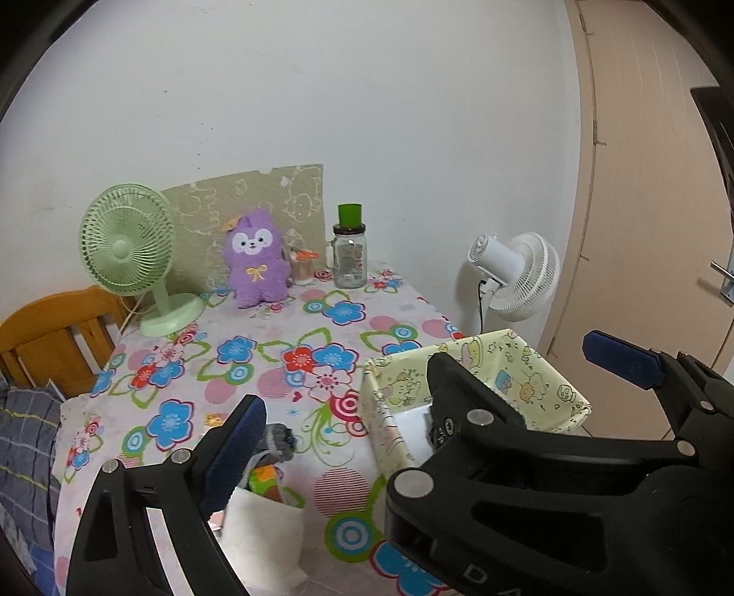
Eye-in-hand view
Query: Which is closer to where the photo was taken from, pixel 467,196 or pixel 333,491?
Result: pixel 333,491
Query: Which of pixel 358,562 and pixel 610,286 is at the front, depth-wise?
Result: pixel 358,562
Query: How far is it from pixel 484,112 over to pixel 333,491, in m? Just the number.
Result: 1.002
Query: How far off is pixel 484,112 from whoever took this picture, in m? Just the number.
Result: 0.651
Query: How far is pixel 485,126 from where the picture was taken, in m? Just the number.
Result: 0.680
